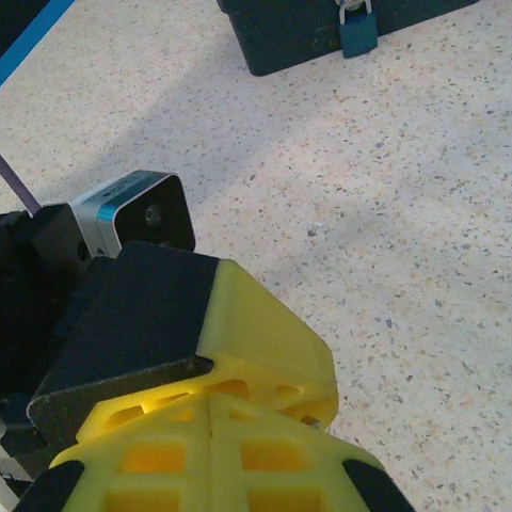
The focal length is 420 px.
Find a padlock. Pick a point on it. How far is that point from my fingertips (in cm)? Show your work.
Where the fingertips would meet: pixel (211, 415), depth ≈ 9.3 cm
Padlock: pixel (358, 29), depth ≈ 28.7 cm
Ahead = object depth − fingertip depth = 28.7 − 9.3 = 19.4 cm
Right of the fingertips ≈ 10.5 cm
Down from the fingertips ≈ -19.5 cm
Straight-line distance = √(ahead² + right² + down²) = √(19.4² + 10.5² + (-19.5)²) = 29.4 cm
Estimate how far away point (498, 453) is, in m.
0.18
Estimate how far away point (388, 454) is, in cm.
19.8
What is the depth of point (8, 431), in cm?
8.6
